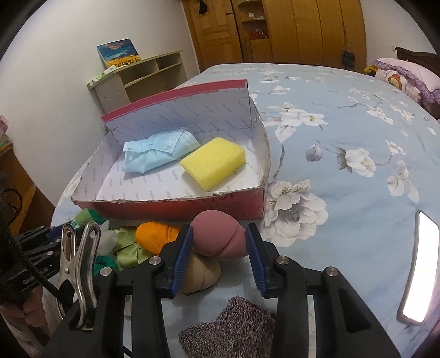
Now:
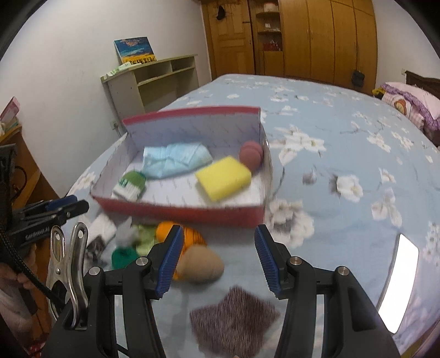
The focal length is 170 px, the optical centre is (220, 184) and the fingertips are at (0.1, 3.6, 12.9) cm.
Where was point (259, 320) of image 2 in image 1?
[267, 339]
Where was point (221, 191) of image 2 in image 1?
[212, 177]
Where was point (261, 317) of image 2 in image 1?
[270, 336]
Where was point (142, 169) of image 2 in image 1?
[123, 166]
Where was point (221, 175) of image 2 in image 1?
[210, 158]
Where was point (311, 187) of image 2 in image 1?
[318, 164]
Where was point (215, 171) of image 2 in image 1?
[202, 155]
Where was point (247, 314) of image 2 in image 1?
[251, 334]
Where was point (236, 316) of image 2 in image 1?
[238, 337]
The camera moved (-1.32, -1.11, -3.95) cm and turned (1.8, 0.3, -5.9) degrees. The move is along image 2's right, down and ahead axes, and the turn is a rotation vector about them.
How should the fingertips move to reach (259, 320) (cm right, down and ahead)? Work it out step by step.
Same point in image 1: (267, 339)
Lens distortion: too large to triangulate
Depth by eye ~ 11.1 cm
Right of the camera ~ 3.4 cm
Down from the camera ~ 11.9 cm
From the fingertips = (right, down, depth) - fingertips = (3.4, 11.9, 11.1) - (0.1, 3.6, 12.9) = (3.3, 8.3, -1.8) cm
Between the fingers? no
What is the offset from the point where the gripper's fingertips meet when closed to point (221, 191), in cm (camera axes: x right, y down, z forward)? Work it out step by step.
Same point in image 1: (212, 177)
Lens distortion: small
Corrected for the turn = (212, 177) rotated by (-1.8, -0.3, 5.9) degrees = (212, 182)
Shift in x = 212 - 221 = -9 px, too small to triangulate
Depth by eye ~ 23.0 cm
Right of the camera = (x - centre x) * depth / focal length = (221 - 220) * 23.0 / 170 = 0.1 cm
Down from the camera = (y - centre y) * depth / focal length = (191 - 184) * 23.0 / 170 = 0.9 cm
From the fingertips = (right, down, depth) - fingertips = (0.1, 0.9, 23.0) - (0.1, 3.6, 12.9) = (0.0, -2.7, 10.1) cm
Between the fingers? no
